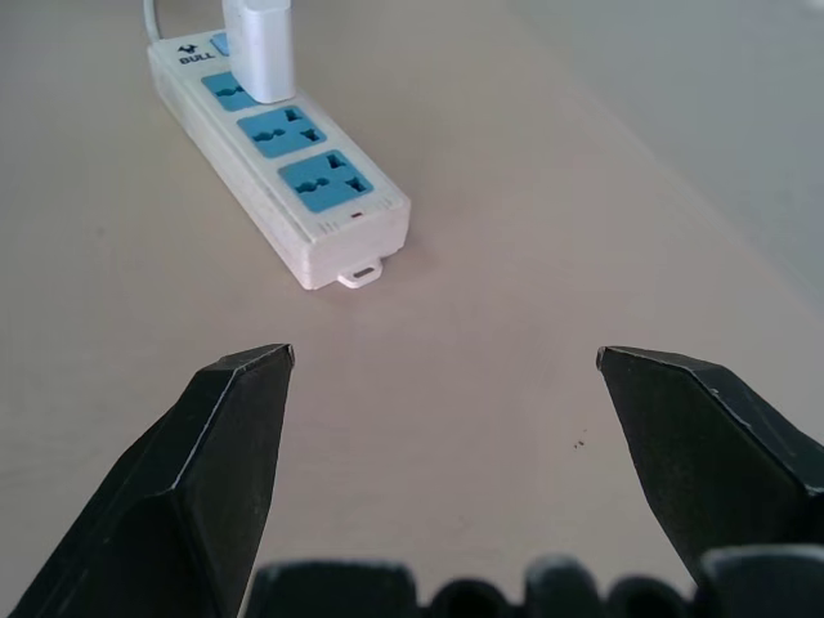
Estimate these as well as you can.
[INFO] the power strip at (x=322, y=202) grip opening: 2.4 inches
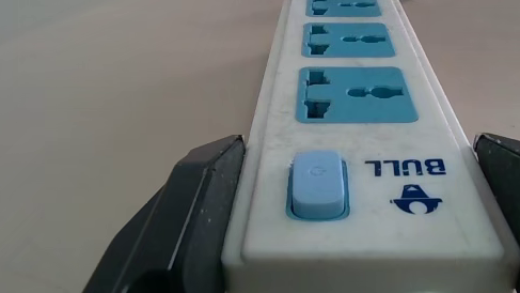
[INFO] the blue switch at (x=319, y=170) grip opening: 0.4 inches
